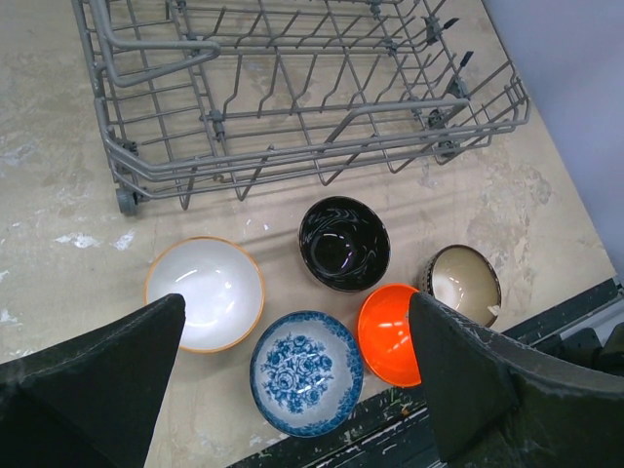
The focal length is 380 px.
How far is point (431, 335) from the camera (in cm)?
12.0
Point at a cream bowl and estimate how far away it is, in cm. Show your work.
Pixel: (217, 278)
Opposite edges: (171, 245), (243, 337)
Size in the image = √((243 − 171)² + (337 − 245)²) = 117 px
Actual size ≈ 11.3 cm
Distance from the camera = focal length × actual size / size in the image = 380 × 11.3 / 117 = 36.7 cm
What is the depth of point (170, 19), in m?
0.50
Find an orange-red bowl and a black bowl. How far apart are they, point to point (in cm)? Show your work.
Orange-red bowl: pixel (384, 338), depth ≈ 44.8 cm
Black bowl: pixel (343, 236), depth ≈ 47.6 cm
Offset in the image plane ≈ 13.0 cm
Depth offset = 47.6 − 44.8 = 2.8 cm
Distance = √(offset in the image plane² + depth offset²) = √(13.0² + 2.8²) = 13.3 cm
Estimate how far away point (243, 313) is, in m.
0.39
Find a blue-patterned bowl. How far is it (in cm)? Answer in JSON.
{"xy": [306, 372], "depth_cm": 41.9}
